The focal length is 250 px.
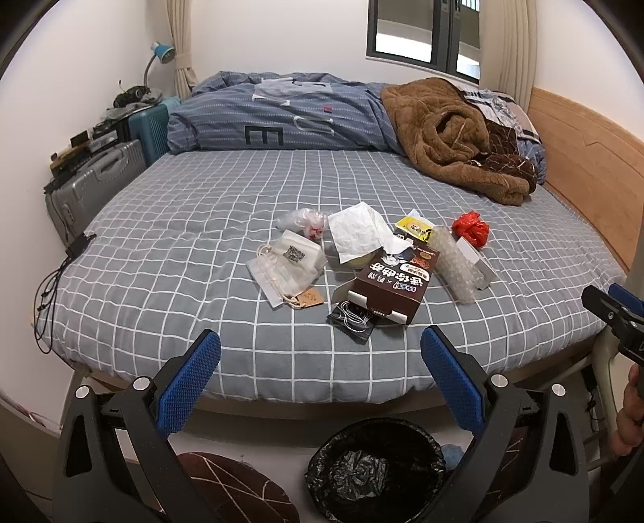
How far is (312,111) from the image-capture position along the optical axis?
829mm

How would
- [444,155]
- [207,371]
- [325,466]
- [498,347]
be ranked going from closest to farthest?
[207,371]
[498,347]
[325,466]
[444,155]

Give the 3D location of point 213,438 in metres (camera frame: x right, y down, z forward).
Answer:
(-0.334, 0.547, 0.584)

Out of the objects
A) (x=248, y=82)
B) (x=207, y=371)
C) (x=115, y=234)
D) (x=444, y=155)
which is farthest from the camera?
(x=248, y=82)

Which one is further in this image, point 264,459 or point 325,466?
point 264,459

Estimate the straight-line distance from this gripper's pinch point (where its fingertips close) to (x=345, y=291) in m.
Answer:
0.189

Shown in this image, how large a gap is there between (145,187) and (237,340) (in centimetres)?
68.2

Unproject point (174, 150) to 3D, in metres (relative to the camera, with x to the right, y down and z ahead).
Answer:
(-0.640, -0.503, 0.871)

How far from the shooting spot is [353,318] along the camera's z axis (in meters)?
0.321

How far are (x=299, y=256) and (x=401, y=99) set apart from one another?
90.4cm

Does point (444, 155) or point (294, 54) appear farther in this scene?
point (294, 54)

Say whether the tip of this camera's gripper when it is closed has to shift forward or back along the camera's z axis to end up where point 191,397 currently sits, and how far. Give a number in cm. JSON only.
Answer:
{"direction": "back", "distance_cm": 5.4}

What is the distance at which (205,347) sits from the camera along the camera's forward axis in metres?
0.094

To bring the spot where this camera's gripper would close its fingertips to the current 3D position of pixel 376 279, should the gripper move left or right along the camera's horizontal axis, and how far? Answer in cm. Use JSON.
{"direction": "right", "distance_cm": 7.4}

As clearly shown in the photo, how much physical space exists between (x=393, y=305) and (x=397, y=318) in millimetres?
16

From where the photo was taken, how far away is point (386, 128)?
34.32 inches

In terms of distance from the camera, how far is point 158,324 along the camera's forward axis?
0.297 metres

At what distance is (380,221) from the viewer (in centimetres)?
40.0

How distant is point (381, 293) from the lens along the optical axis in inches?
11.82

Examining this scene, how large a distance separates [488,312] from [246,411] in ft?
1.554

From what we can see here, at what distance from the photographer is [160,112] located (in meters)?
0.824

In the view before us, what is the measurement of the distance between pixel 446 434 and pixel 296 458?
488mm

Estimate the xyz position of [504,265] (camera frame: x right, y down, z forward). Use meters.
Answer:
(0.403, 0.002, 0.434)

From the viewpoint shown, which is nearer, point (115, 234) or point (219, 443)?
point (115, 234)

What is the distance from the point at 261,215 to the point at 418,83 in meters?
1.076

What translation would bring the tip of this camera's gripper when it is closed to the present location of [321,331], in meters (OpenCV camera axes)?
(0.003, 0.051, 0.179)

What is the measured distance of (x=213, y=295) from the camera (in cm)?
34.8
